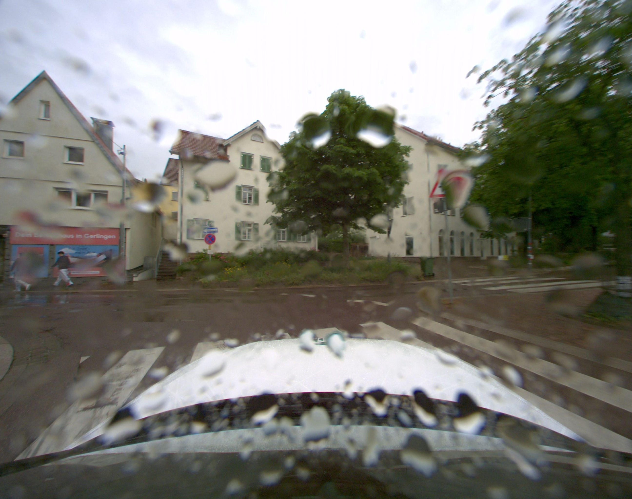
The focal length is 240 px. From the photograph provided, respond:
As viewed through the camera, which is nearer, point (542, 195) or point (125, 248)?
point (542, 195)

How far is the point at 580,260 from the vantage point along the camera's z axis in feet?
53.6

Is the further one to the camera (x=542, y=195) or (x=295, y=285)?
(x=295, y=285)

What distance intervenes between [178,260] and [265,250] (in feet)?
18.4

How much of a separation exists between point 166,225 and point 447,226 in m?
28.2

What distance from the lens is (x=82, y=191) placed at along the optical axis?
1373 centimetres

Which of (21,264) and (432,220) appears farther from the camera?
(432,220)

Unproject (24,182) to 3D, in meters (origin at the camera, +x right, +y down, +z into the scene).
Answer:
(-16.10, -3.51, 12.85)

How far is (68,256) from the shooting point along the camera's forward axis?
1274cm

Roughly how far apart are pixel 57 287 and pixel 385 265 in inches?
713

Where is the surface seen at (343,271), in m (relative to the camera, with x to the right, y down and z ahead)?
(1.21, 1.19, 12.28)

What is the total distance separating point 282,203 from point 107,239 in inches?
443

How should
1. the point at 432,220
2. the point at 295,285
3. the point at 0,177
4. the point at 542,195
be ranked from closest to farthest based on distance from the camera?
1. the point at 542,195
2. the point at 295,285
3. the point at 0,177
4. the point at 432,220

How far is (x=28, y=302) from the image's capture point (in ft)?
36.6

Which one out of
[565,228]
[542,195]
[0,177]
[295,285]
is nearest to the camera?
[542,195]

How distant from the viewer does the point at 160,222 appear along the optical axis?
24.5 meters

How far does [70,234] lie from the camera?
1351cm

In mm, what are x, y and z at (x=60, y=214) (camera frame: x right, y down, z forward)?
(-14610, -1847, 13309)

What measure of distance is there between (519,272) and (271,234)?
52.8 feet

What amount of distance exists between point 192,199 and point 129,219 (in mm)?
3701

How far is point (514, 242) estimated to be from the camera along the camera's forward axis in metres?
29.7

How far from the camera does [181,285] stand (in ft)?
45.0

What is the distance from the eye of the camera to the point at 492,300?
623 cm
